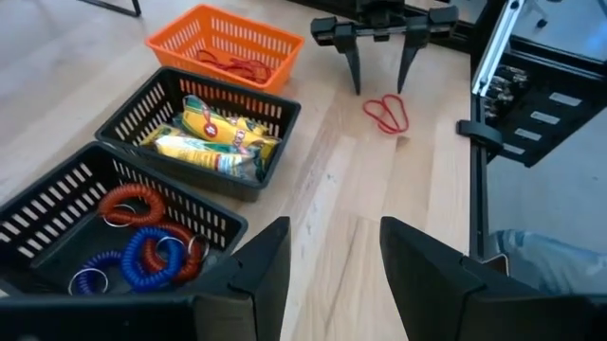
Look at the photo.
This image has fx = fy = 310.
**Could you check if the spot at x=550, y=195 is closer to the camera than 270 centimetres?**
Yes

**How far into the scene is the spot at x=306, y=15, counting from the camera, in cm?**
53.2 centimetres

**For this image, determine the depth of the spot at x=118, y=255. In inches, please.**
9.6 inches

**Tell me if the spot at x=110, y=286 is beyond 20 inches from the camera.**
No

